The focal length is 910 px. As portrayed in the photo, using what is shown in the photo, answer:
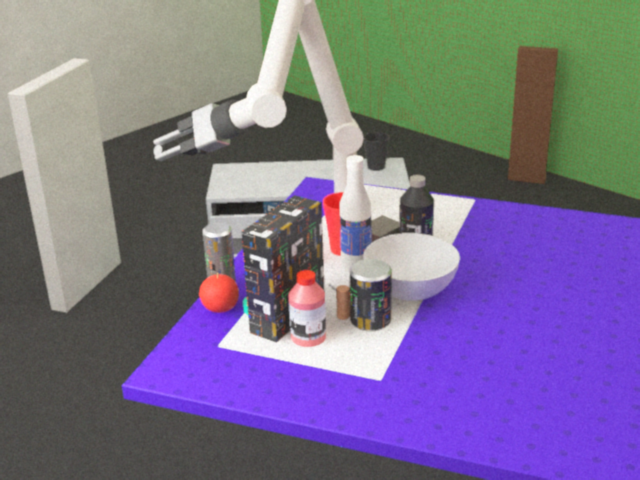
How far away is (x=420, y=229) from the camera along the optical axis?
1.806 m

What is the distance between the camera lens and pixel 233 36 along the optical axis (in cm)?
514.7

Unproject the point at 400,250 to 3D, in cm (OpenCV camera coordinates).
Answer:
(15.7, 2.0, 176.7)

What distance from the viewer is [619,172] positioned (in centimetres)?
398.3

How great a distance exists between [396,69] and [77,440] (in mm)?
2708

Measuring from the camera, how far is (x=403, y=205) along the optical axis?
1796mm

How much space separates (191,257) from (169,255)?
9.4 cm

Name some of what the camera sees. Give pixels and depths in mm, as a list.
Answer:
- can (370, 294): 1557 mm

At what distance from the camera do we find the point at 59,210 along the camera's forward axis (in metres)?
3.163

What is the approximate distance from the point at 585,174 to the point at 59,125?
91.52 inches

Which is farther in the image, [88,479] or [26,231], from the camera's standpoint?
[26,231]

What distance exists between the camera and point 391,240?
1758 mm

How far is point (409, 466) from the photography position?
254.9cm

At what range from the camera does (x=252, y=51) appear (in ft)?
17.352

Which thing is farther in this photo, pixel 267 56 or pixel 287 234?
pixel 267 56

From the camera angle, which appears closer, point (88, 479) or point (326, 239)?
point (326, 239)

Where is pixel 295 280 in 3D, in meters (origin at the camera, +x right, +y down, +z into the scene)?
(-0.043, 0.070, 1.579)

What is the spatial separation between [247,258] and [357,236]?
0.288 meters
